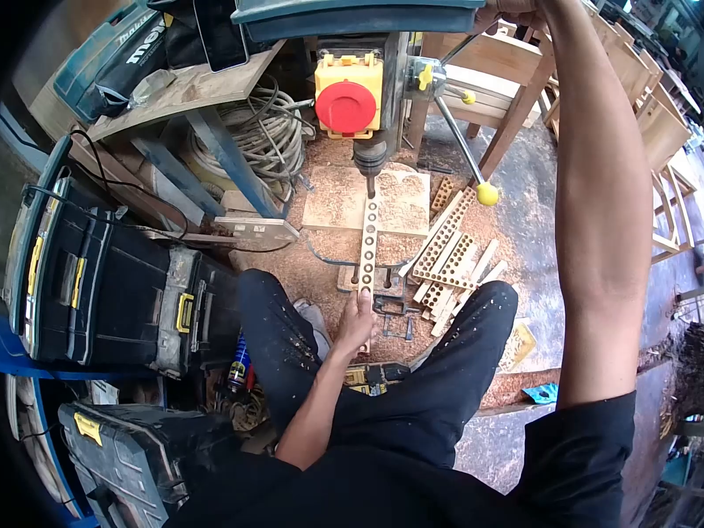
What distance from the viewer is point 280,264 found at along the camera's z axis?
1.004 meters

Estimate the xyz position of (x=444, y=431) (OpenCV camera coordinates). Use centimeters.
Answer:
(16.7, 32.8, 42.9)

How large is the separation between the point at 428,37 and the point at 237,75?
416 mm

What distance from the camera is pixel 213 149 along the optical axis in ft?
1.776

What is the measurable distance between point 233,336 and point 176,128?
76.4cm

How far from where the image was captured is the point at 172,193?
2.823 feet

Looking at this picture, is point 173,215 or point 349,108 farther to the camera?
point 173,215

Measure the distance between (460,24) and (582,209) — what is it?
14.4 centimetres

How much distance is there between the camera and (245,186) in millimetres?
717

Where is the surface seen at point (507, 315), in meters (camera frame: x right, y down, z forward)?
(0.318, 0.110, 0.487)

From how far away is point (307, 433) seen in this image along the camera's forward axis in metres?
0.357

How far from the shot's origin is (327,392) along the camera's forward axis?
38.9cm

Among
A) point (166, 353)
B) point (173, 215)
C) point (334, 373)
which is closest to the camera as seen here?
point (334, 373)

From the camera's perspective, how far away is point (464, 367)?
0.452 m

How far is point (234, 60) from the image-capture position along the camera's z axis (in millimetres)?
350

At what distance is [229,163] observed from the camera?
602mm

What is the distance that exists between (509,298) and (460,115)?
0.573m

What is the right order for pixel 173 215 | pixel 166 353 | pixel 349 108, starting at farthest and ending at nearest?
pixel 173 215
pixel 166 353
pixel 349 108

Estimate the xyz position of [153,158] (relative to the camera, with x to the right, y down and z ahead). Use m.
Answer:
(-0.566, -0.283, 0.562)

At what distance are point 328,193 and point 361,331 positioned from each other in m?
0.285

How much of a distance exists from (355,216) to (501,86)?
69.1 centimetres

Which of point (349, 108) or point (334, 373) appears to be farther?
point (334, 373)
